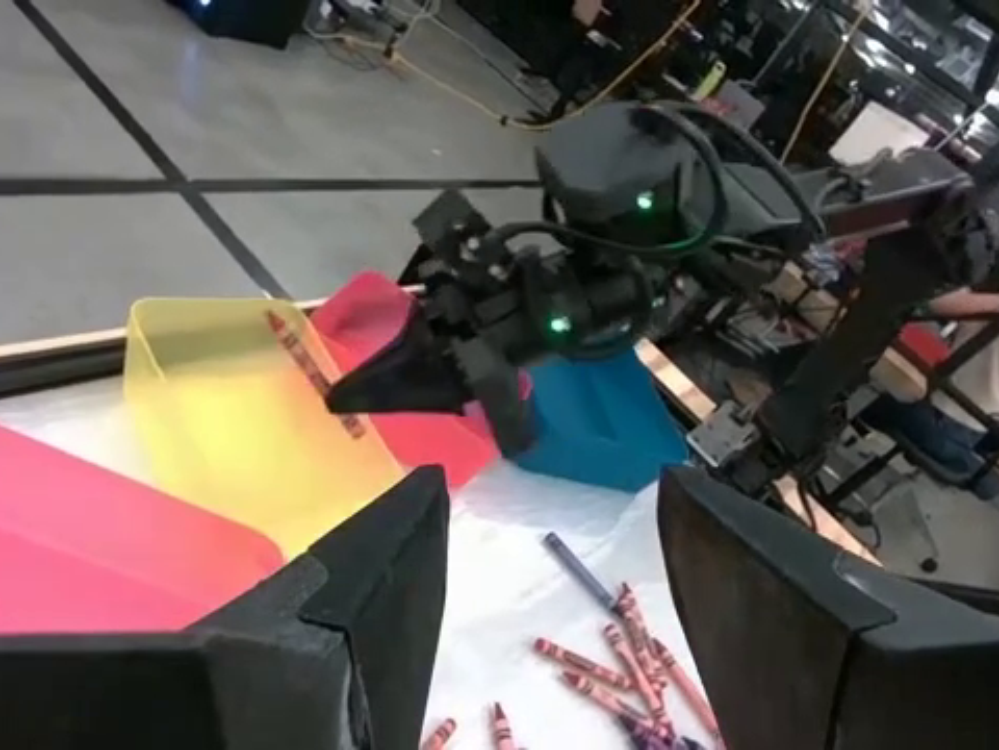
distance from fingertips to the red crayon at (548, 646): 44.2 centimeters
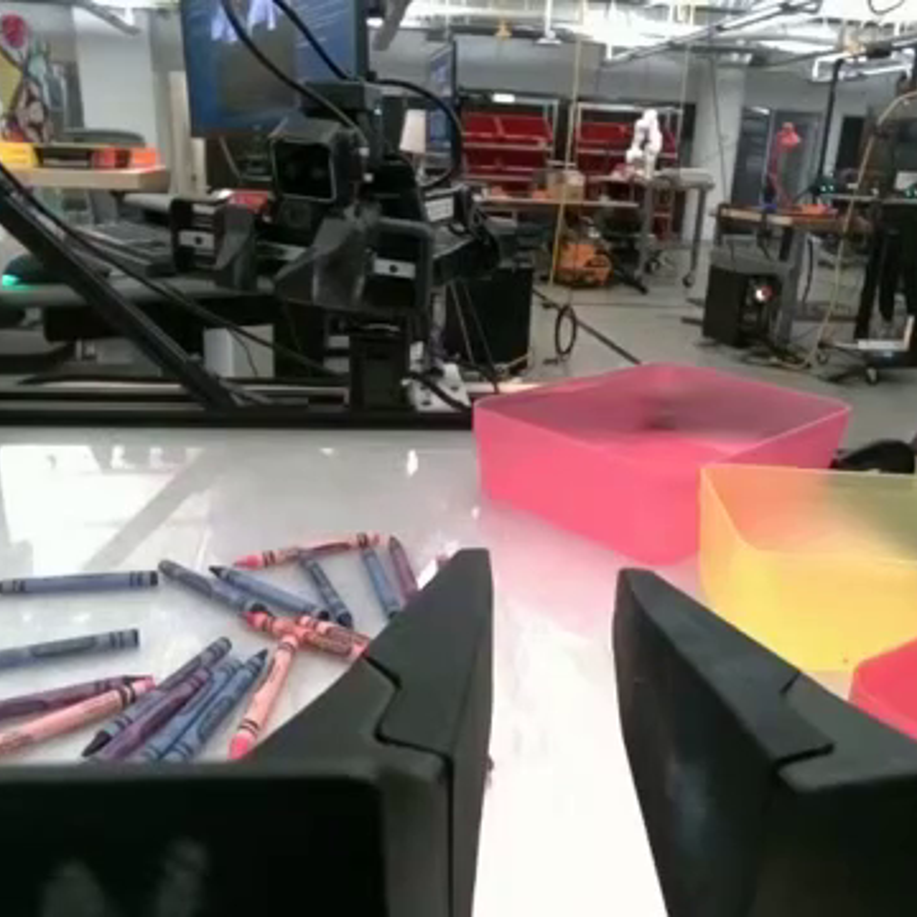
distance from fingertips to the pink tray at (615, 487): 42.8 centimeters
